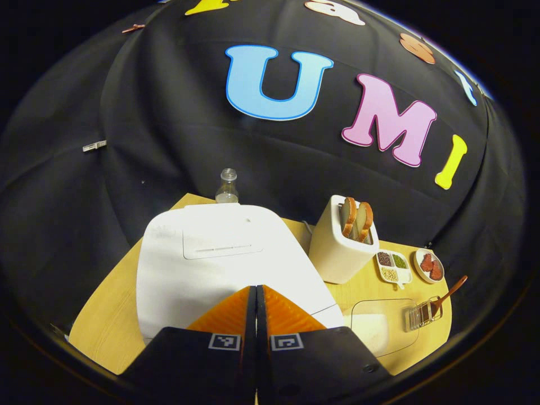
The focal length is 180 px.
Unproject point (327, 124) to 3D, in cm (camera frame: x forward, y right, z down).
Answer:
(47.1, 17.5, -26.4)

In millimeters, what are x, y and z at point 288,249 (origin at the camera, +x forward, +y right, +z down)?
(241, 26, 74)

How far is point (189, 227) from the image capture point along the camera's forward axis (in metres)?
0.248

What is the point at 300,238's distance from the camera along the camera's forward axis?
0.551 meters

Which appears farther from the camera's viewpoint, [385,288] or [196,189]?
[196,189]

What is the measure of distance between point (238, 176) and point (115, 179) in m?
0.519

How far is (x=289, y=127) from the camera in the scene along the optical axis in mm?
487

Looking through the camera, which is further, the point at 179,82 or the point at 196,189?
the point at 196,189

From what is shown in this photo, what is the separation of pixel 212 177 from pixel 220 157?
0.083 m

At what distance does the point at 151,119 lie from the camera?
0.442 metres

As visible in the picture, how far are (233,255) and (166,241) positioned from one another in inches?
3.78

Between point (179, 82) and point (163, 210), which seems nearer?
point (179, 82)

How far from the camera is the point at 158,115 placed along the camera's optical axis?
1.432 feet

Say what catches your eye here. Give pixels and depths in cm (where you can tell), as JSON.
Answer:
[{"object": "clear rice container", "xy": [381, 332]}, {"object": "table", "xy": [108, 332]}, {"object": "white rice cooker", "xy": [219, 253], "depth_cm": 21.6}]

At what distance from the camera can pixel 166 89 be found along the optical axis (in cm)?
38.8

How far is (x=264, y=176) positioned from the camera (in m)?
0.573

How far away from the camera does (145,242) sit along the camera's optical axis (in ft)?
0.652

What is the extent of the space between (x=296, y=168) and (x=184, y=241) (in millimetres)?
429
